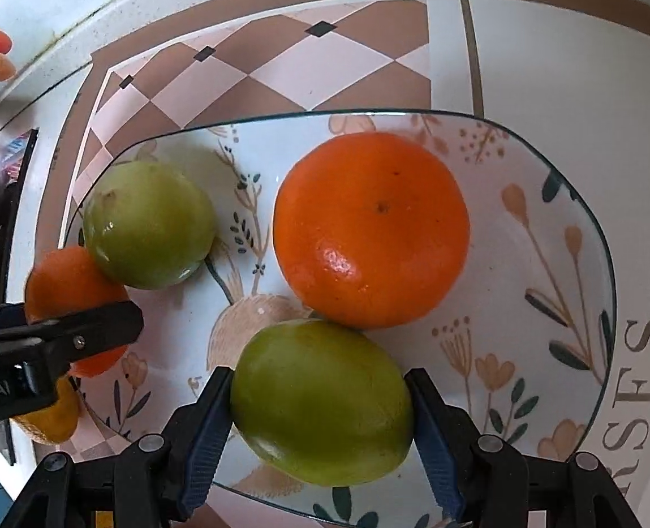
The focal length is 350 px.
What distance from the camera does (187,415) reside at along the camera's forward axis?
9.0 cm

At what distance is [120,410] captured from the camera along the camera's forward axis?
15.4 cm

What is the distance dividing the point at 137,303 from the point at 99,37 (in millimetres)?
266

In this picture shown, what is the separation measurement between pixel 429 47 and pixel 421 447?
17.8 centimetres

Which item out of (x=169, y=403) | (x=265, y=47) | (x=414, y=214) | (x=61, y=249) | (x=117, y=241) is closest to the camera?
(x=414, y=214)

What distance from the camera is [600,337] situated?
90 millimetres

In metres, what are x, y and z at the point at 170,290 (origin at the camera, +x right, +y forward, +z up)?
(-0.079, 0.167, -0.013)

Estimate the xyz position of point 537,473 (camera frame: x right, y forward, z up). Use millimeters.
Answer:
(53, 63, -50)

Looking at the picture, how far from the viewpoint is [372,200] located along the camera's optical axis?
90 mm

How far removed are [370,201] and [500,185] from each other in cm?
5.9

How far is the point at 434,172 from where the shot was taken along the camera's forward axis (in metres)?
0.093

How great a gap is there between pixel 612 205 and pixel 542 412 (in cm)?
9.5

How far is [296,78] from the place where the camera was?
0.169 metres

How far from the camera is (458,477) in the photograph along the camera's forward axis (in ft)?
0.212

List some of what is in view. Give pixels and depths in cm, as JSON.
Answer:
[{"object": "flowered plate", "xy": [565, 262], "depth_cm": 10.3}, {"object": "green fruit", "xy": [322, 401], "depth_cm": 8.9}]

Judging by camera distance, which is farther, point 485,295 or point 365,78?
point 365,78

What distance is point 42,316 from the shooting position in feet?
0.378

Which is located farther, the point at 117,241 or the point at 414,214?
the point at 117,241
